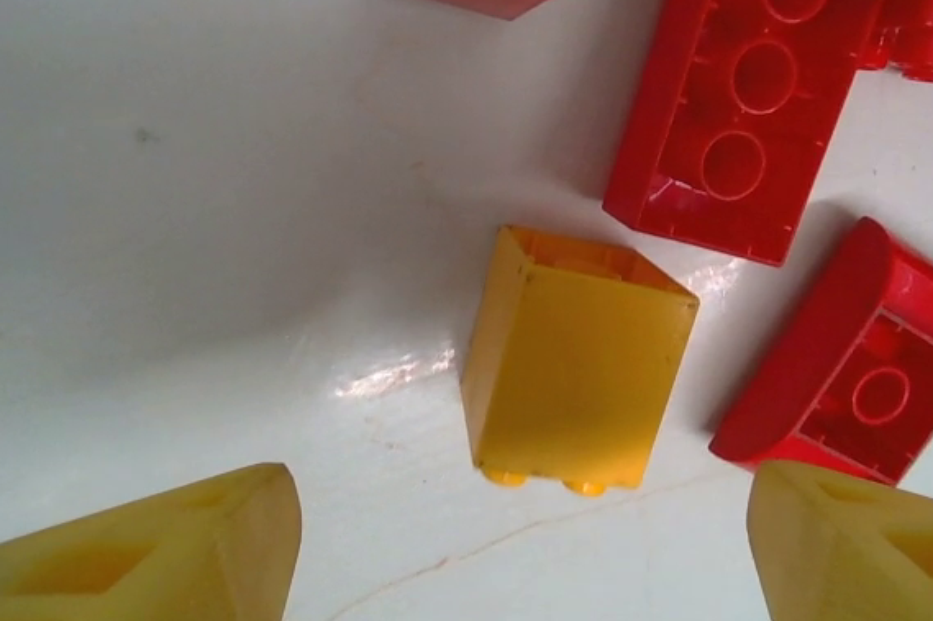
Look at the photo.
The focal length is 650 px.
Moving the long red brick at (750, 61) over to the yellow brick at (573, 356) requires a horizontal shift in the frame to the left.
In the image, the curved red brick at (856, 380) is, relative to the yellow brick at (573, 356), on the right.
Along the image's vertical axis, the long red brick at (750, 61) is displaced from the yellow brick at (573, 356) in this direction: up.
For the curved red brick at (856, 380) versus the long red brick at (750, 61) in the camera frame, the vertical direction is down.
